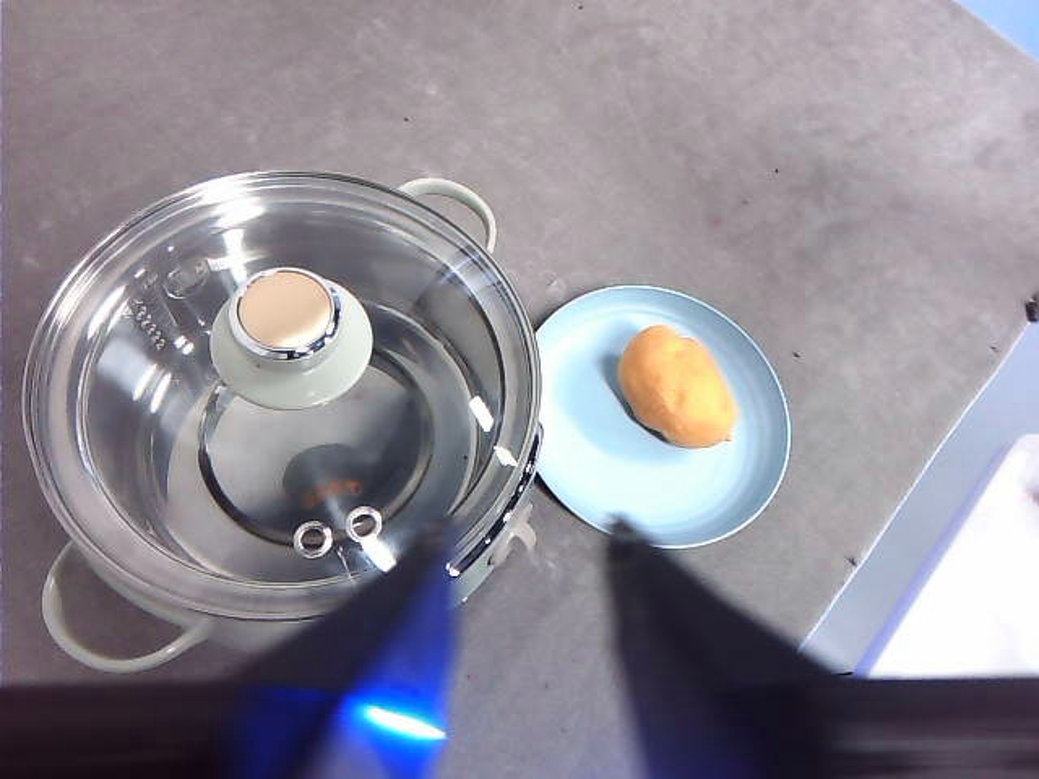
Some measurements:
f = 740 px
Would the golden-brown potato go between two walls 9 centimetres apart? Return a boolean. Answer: True
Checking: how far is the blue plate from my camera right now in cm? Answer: About 52.5 centimetres.
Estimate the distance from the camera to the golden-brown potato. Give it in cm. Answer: About 49.9 centimetres.
